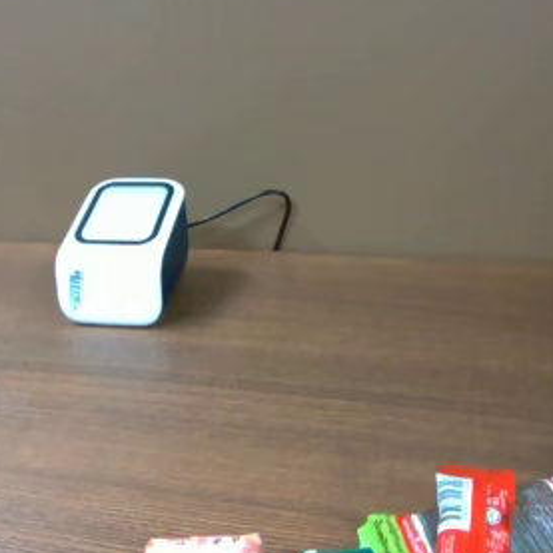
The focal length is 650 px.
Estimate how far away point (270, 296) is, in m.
0.558
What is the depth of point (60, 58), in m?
0.612
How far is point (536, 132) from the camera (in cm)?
55.6
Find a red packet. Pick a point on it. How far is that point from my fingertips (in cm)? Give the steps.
Where the fingertips would meet: at (267, 505), depth ≈ 9.5 cm
Red packet: at (472, 490), depth ≈ 27.4 cm
Ahead = object depth - fingertip depth = 27.4 - 9.5 = 17.9 cm
Right of the fingertips ≈ 8.6 cm
Down from the fingertips ≈ 6.0 cm
Straight-line distance = √(ahead² + right² + down²) = √(17.9² + 8.6² + 6.0²) = 20.7 cm
